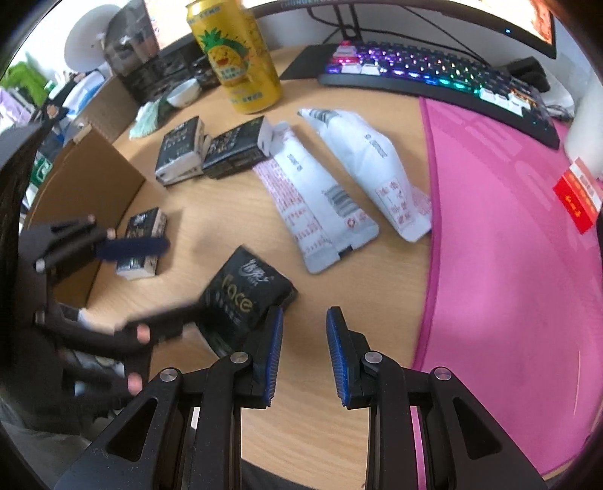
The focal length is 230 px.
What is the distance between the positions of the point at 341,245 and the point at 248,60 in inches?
8.55

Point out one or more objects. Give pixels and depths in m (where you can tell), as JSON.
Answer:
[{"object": "pink mat", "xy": [508, 225]}, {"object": "smaller pack", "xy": [146, 224], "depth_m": 0.186}]

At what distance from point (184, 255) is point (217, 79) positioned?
1.177 feet

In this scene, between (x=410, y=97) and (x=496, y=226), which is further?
(x=410, y=97)

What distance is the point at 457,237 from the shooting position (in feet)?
0.431

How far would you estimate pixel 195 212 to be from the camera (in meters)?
0.203

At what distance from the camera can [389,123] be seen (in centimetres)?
18.9

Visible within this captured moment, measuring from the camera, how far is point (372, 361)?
0.246 feet

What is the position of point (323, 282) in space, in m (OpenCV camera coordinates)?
(0.014, 0.019, 0.147)

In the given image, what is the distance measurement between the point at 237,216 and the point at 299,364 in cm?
12.4

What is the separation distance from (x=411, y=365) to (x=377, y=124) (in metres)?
0.204

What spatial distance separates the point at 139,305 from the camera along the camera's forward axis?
178 millimetres

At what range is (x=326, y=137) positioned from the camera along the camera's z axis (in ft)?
0.565

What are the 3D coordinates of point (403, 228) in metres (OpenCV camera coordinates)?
(0.062, -0.015, 0.131)

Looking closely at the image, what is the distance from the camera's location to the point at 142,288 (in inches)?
7.26

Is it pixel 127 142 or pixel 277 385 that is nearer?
pixel 277 385

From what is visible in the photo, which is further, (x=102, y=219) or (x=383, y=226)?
(x=102, y=219)

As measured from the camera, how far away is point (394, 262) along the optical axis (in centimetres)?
13.9
